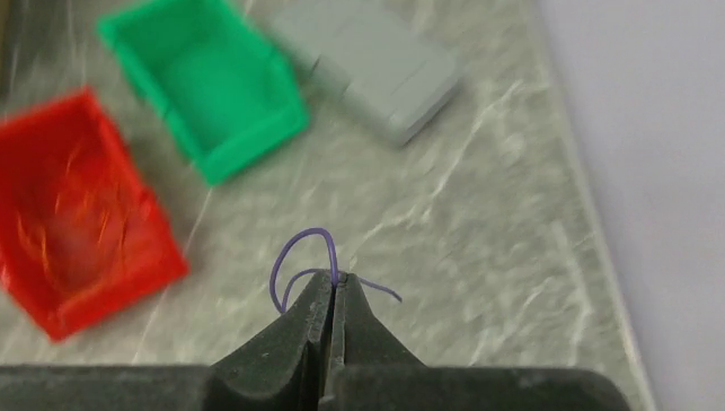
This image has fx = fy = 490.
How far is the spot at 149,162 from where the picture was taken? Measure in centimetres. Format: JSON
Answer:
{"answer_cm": 49}
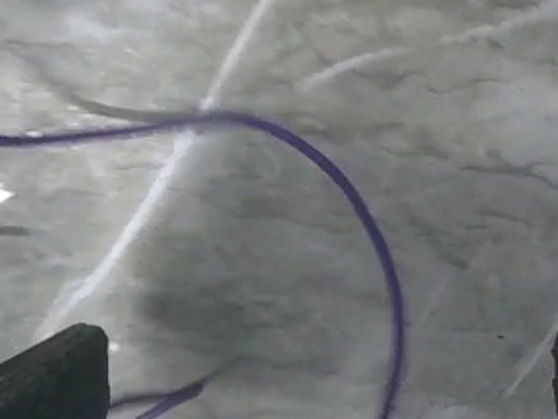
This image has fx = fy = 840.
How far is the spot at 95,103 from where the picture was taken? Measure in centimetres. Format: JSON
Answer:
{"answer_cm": 15}
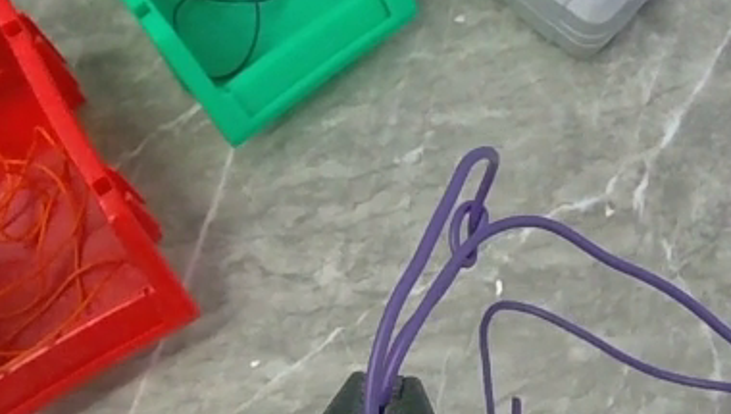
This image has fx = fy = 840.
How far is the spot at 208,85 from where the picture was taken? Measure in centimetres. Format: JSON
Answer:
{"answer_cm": 41}
